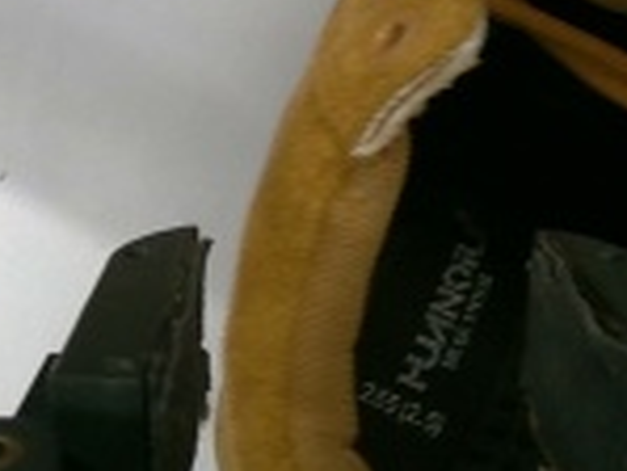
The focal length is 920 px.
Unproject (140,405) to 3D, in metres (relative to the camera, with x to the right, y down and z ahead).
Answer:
(-0.014, 0.014, 0.072)

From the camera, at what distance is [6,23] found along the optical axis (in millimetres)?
263

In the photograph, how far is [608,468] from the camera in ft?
0.268

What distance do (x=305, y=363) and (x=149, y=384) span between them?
0.055 meters

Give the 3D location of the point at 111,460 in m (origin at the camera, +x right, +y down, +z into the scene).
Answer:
(-0.016, 0.018, 0.073)

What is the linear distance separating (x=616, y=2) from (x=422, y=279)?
0.082 metres

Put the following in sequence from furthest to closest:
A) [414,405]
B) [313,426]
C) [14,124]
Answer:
[14,124], [414,405], [313,426]

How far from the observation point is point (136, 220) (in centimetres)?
26.5

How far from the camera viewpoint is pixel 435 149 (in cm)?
22.5

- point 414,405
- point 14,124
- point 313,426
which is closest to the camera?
point 313,426

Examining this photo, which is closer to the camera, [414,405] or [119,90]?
[414,405]

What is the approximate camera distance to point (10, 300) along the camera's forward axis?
0.262 meters

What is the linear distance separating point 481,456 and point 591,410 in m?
0.136

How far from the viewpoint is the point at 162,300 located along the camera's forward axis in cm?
8.4

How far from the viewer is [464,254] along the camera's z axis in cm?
22.4

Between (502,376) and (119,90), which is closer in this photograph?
(502,376)

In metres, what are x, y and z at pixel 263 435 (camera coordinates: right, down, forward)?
(-0.007, 0.028, 0.126)

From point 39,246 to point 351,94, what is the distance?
165 mm

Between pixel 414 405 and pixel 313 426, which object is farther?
pixel 414 405

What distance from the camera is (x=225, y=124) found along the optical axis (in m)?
0.266

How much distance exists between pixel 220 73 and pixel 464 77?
0.076 meters

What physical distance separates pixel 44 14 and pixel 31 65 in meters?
0.015

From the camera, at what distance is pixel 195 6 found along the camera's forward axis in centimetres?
26.5
